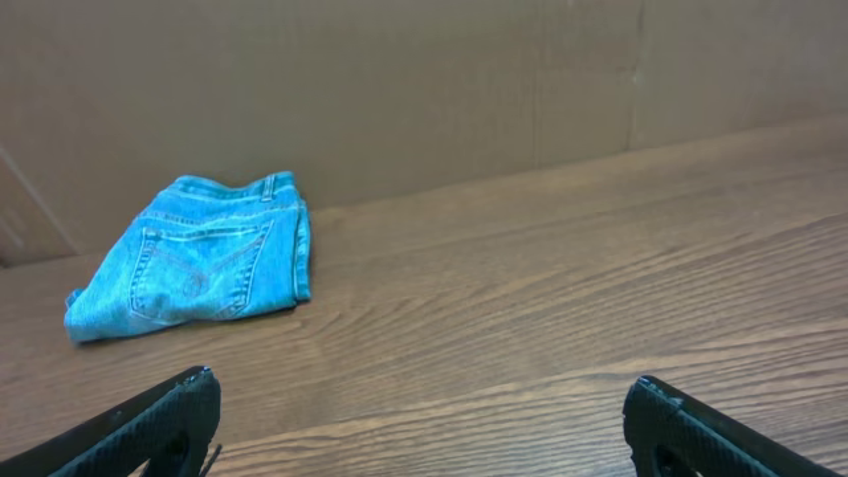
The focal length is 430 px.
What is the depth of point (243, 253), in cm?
44.3
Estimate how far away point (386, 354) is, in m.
0.35
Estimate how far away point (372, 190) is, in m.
0.61
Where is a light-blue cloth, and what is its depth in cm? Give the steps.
Pixel: (207, 259)
Endpoints: (101, 265), (309, 231)
Size in pixels = sqrt((309 - 101)**2 + (265 - 231)**2) = 211 px
Actual size ~ 21.7 cm
Depth = focal length * actual size / size in pixels = 430 * 21.7 / 211 = 44.2 cm
